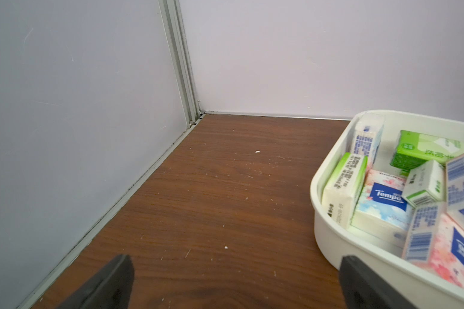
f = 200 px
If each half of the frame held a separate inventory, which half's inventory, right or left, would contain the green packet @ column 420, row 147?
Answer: right
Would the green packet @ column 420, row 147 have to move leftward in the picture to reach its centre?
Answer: yes
